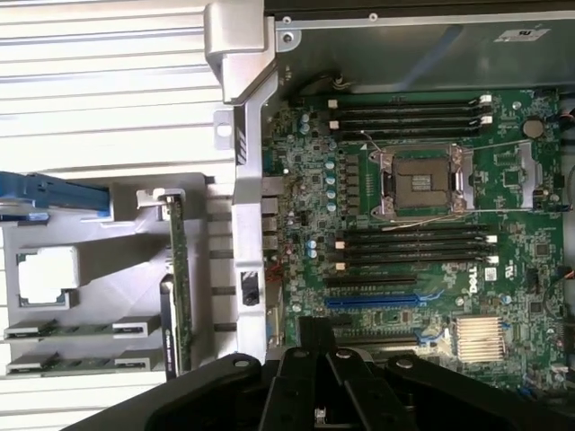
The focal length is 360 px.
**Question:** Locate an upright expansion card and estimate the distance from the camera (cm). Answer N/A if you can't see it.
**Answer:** x=179, y=287, 31.0 cm

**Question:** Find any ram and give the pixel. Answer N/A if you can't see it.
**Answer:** x=73, y=330

